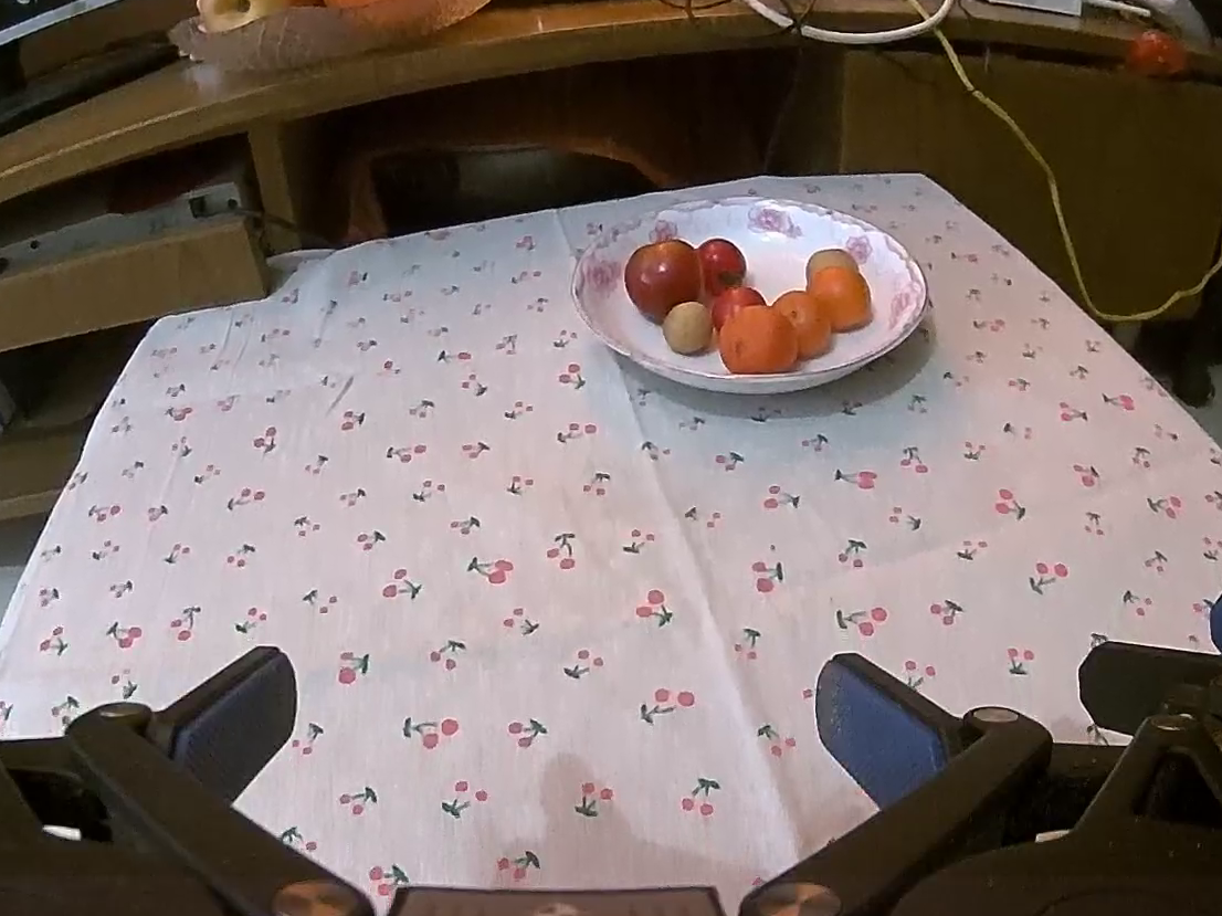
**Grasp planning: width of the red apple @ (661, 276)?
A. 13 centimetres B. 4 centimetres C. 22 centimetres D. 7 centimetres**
B.

